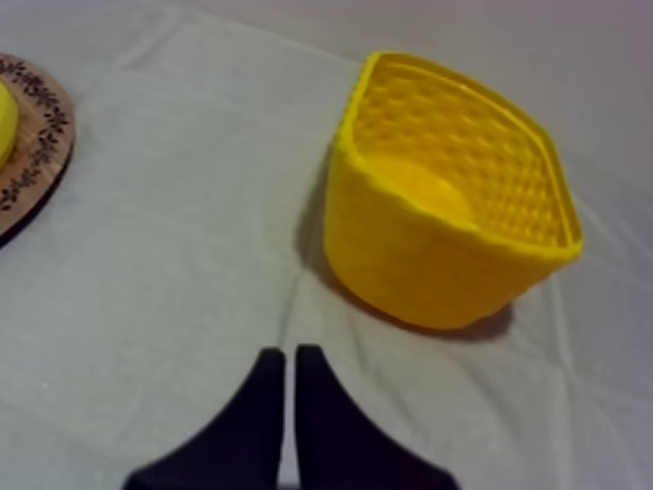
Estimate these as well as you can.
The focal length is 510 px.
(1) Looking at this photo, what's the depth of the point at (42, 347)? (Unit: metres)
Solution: Roughly 0.249 metres
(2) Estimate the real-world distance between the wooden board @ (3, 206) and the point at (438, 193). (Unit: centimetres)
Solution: Roughly 36.8 centimetres
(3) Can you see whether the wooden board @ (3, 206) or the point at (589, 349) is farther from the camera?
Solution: The point at (589, 349)
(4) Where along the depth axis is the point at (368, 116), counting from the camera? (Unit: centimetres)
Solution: Roughly 43.9 centimetres
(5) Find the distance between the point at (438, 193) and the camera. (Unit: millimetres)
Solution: Roughly 467 millimetres
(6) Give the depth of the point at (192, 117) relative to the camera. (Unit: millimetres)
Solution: Roughly 427 millimetres
